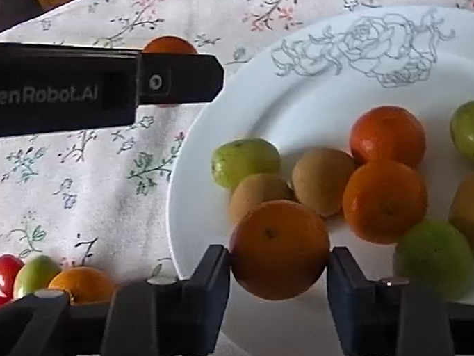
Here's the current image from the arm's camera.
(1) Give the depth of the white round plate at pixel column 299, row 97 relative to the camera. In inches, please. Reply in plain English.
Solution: The white round plate at pixel column 299, row 97 appears at a camera distance of 10.7 inches.
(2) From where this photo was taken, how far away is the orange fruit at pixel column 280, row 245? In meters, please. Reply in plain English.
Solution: From where the picture was taken, the orange fruit at pixel column 280, row 245 is about 0.143 meters away.
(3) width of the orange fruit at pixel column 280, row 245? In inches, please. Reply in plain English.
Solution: The physical width of the orange fruit at pixel column 280, row 245 comes out to 1.1 inches.
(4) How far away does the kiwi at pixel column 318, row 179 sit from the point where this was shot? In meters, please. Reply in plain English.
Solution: Measured from the camera, the kiwi at pixel column 318, row 179 is 0.209 meters away.
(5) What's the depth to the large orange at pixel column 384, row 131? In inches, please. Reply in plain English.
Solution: Seen from the camera, the large orange at pixel column 384, row 131 lies at a depth of 8.2 inches.
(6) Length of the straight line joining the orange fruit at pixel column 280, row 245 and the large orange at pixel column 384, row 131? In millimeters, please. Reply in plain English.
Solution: The direct distance between the orange fruit at pixel column 280, row 245 and the large orange at pixel column 384, row 131 works out to 86 millimeters.
